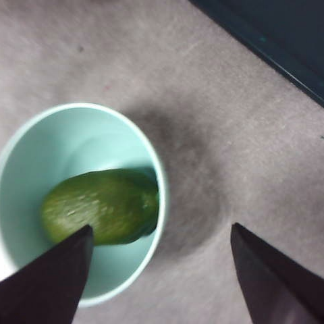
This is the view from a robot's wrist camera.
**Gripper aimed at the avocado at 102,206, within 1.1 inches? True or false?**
false

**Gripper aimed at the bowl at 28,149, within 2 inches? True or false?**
false

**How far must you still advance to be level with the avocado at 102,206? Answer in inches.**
2.2

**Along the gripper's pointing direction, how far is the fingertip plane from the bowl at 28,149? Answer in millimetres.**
90

